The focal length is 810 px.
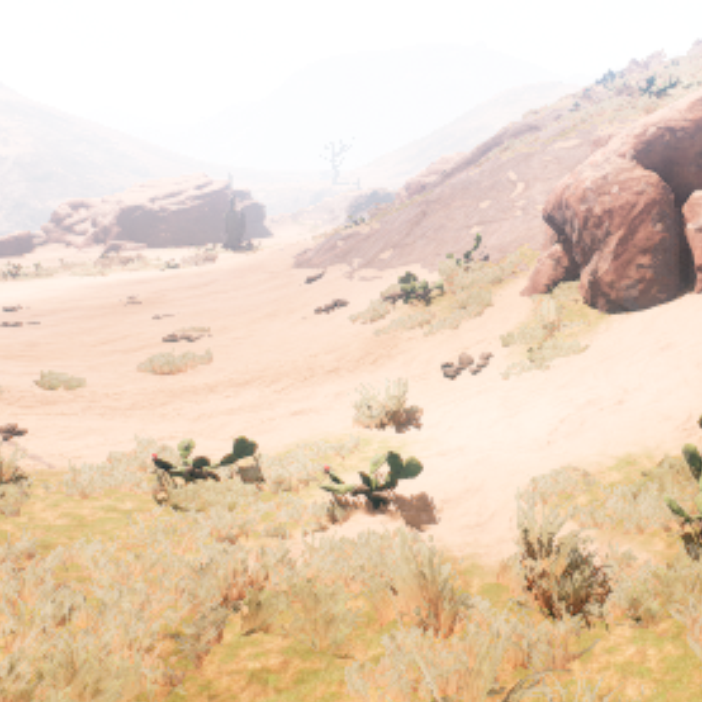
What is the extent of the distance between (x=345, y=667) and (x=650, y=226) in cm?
746

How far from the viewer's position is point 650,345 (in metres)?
8.61

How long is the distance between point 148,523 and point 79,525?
42cm

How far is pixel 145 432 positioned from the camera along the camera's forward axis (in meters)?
8.67

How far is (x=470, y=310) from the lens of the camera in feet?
39.6

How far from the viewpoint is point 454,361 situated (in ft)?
33.5

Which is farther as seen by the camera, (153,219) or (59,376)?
(153,219)

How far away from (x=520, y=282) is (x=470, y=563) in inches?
317

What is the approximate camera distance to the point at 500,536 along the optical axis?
17.7 feet

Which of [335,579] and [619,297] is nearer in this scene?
[335,579]

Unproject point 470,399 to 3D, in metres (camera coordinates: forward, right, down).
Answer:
(8.68, 1.28, 0.47)

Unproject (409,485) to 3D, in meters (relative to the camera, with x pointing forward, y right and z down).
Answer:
(6.59, 0.49, 0.99)

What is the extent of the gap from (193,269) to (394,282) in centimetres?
1635

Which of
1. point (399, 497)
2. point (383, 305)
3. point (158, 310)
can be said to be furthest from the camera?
point (158, 310)

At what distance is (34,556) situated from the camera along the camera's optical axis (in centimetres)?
519

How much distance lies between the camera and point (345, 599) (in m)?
4.68

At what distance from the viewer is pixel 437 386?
931cm

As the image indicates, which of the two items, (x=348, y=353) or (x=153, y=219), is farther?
(x=153, y=219)

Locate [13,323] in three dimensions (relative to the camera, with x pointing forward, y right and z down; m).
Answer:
(19.09, -6.97, -0.81)

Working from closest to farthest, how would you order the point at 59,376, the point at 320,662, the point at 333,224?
the point at 320,662
the point at 59,376
the point at 333,224

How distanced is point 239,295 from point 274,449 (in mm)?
14094

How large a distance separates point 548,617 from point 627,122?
14.5 metres

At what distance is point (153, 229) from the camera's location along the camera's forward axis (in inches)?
2270
